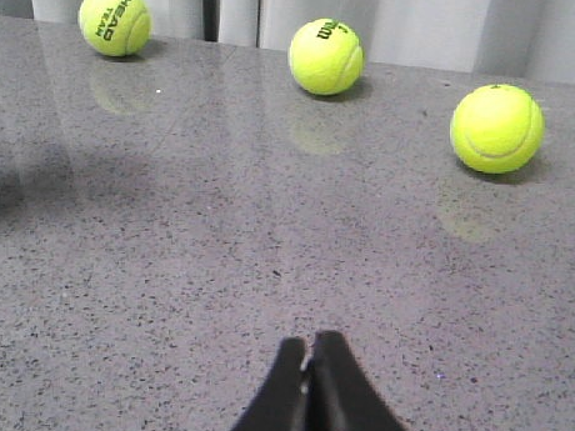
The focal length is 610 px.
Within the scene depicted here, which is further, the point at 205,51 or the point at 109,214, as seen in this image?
the point at 205,51

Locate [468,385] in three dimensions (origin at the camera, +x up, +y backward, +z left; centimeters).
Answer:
(-8.4, -30.4, -9.0)

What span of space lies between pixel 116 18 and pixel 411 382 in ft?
1.476

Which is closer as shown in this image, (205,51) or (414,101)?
(414,101)

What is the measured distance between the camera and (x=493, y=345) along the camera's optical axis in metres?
0.327

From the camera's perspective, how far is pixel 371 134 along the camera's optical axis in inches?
20.56

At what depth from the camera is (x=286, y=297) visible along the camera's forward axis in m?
0.351

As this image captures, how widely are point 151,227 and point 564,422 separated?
26.0 cm

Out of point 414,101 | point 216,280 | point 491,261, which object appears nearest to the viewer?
point 216,280

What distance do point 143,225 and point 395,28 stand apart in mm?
393

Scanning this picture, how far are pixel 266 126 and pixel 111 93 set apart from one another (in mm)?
149

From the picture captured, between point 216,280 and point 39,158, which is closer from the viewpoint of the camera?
point 216,280

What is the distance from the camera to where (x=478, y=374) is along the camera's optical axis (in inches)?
12.23

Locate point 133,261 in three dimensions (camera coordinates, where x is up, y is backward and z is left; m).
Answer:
(-0.027, -0.371, 0.092)

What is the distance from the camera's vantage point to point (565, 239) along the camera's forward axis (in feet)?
1.342

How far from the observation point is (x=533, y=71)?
66.5 centimetres

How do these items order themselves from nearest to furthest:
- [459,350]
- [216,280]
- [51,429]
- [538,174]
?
[51,429] < [459,350] < [216,280] < [538,174]

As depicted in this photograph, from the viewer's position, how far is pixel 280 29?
656 millimetres

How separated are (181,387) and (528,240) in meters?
0.246

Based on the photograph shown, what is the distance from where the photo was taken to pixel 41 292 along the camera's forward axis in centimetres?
34.7

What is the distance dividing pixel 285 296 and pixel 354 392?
0.861 feet

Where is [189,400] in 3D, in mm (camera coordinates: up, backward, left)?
(-87, -292, 46)

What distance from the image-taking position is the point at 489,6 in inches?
24.09
